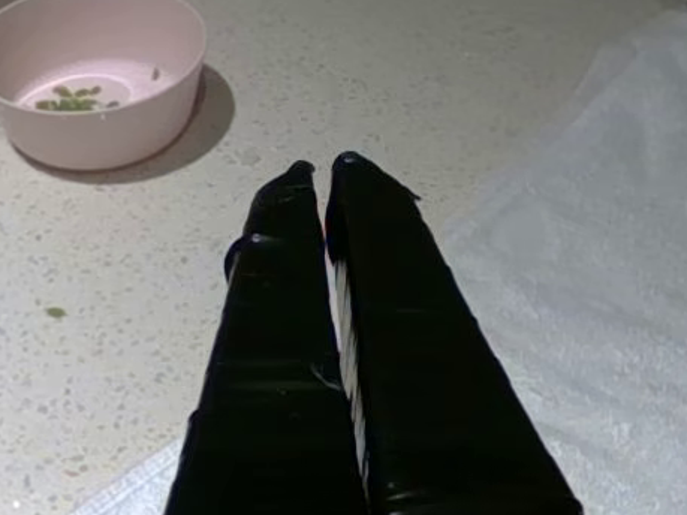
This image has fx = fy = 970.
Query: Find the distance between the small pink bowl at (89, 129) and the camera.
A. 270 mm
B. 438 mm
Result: B. 438 mm
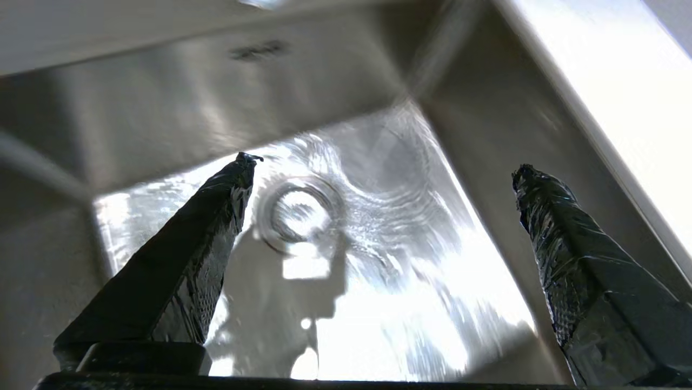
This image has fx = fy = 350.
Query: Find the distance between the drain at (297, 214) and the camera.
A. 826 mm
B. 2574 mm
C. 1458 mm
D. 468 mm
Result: D. 468 mm
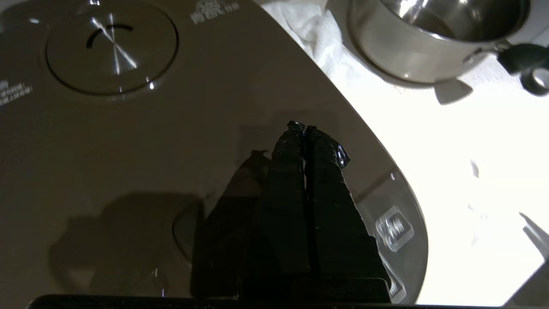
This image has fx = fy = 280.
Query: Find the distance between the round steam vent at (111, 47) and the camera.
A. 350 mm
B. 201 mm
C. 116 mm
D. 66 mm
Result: B. 201 mm
